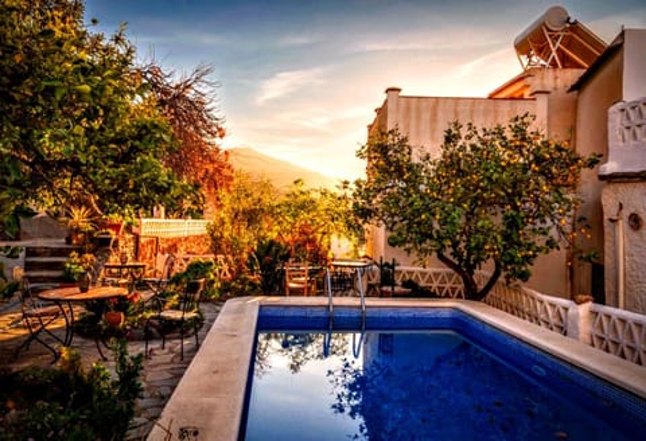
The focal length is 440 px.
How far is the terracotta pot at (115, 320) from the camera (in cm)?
718.4
